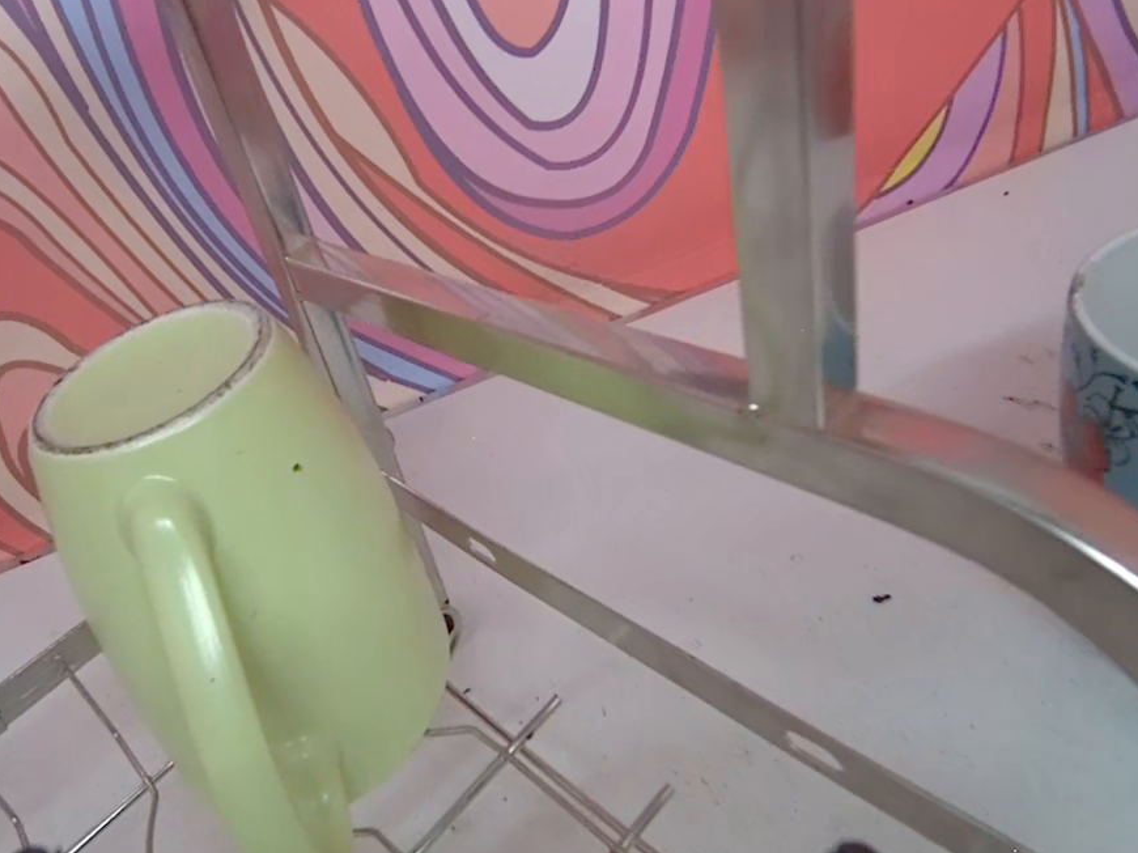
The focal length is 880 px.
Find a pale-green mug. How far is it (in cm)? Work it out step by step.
Position in the image: (253, 568)
Opposite edges: (118, 338), (370, 790)
Size in the image = sqrt((370 - 118)^2 + (790 - 338)^2) = 518 px
Physical size ≈ 11.8 cm
Distance = focal length * physical size / size in the image = 880 * 11.8 / 518 = 20.0 cm
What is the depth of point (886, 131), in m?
0.494
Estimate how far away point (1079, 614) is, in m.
0.113
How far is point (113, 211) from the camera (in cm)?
42.3
